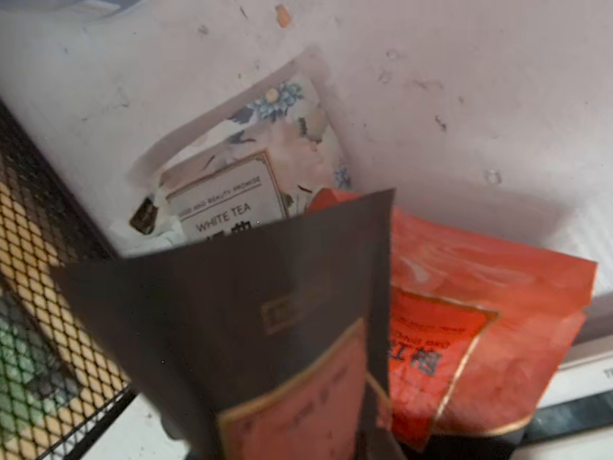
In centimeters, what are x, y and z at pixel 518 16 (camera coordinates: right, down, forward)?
(5.8, -5.5, 13.0)

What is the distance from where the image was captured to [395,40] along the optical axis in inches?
5.46

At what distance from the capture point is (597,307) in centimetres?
14.7

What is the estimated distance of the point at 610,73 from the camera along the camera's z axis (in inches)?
5.09

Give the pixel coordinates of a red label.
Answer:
[298, 443]

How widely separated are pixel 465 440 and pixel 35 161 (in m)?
0.161

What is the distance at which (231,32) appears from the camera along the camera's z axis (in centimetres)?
14.8

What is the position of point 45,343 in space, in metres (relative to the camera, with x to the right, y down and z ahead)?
(-0.091, 0.036, 0.176)

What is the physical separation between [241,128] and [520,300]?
9.1 centimetres

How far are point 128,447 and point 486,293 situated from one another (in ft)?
0.495

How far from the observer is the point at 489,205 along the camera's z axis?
14.6 cm

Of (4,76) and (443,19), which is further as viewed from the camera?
(4,76)

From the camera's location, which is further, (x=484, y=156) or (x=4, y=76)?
(x=4, y=76)

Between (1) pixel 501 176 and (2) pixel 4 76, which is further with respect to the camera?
(2) pixel 4 76

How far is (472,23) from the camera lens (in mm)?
133

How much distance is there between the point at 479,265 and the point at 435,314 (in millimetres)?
16

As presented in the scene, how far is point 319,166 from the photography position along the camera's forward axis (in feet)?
0.483

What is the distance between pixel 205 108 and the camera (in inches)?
6.16
